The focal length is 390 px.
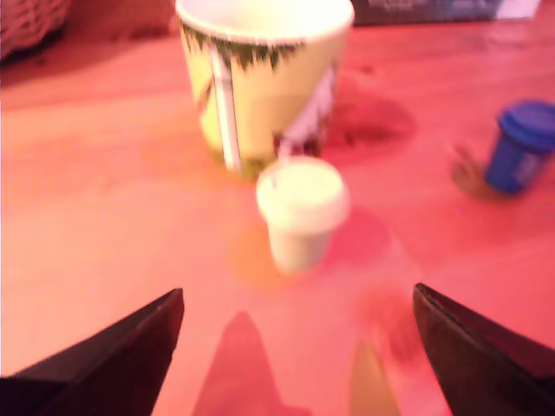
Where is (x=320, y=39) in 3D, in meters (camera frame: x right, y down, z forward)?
(0.017, -0.071, 0.161)

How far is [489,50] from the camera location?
34.6 centimetres

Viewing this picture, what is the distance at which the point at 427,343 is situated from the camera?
0.12 metres

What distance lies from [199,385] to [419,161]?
0.17 m

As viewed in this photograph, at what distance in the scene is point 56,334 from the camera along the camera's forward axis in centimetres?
15.0

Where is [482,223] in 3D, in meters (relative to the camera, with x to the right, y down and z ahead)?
(0.102, 0.006, 0.199)

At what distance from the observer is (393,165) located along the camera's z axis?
0.23 meters

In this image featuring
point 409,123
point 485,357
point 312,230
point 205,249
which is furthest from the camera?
point 409,123

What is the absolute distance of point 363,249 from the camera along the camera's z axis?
7.28 inches

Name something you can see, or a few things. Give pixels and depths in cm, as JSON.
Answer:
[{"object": "yellow illustrated mug", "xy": [265, 74], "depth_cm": 16.6}, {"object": "dark blue capsule", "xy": [520, 147], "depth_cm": 19.2}, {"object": "wooden table", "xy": [105, 217], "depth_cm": 19.3}, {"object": "pale grey capsule", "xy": [303, 211], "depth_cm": 14.4}]

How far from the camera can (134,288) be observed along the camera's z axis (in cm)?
16.6

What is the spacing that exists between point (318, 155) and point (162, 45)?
19.3 cm

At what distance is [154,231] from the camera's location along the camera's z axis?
188 millimetres

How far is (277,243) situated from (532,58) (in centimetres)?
31.6

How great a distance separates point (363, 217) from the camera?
19.9cm

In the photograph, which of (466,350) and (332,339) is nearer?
(466,350)

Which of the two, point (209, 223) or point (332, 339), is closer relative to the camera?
point (332, 339)

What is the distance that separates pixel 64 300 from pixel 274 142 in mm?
116
